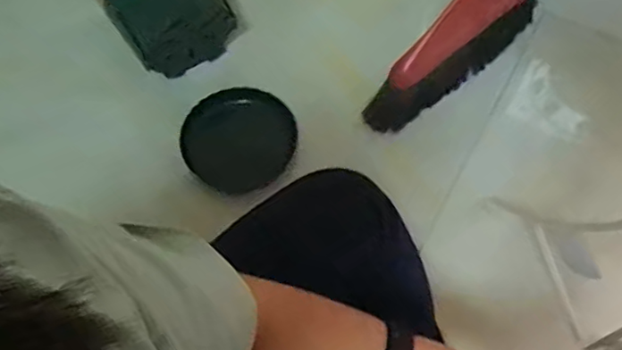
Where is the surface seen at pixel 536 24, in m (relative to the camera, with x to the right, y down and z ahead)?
(0.357, -0.239, 0.967)

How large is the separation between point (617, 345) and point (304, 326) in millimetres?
305

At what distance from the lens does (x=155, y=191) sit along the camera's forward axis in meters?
0.941

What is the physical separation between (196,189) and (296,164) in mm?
162

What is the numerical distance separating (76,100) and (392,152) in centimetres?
64.1

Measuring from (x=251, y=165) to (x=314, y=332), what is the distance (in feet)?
1.558

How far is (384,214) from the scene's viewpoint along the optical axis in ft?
2.096

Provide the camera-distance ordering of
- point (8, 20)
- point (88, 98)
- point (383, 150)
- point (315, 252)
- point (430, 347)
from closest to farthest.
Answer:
point (430, 347) < point (315, 252) < point (383, 150) < point (8, 20) < point (88, 98)

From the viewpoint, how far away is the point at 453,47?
2.778 ft

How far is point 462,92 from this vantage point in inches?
35.77

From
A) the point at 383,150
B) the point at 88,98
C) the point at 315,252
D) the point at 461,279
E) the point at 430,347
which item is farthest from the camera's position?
the point at 88,98

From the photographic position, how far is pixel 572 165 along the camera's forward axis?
0.836 m

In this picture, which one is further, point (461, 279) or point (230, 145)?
point (230, 145)

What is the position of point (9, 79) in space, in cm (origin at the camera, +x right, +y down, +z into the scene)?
(-53.9, -17.0, 109.1)

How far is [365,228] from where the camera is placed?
24.89 inches

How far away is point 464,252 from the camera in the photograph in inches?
30.33

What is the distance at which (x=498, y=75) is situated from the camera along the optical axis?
91.9 cm

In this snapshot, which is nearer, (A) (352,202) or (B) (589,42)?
(A) (352,202)

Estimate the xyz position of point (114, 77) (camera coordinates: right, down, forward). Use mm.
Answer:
(-365, -182, 1137)

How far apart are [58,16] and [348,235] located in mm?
678

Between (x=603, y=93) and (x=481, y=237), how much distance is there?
1.570 ft

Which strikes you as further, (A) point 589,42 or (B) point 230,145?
(A) point 589,42

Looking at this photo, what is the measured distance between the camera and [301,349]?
469mm
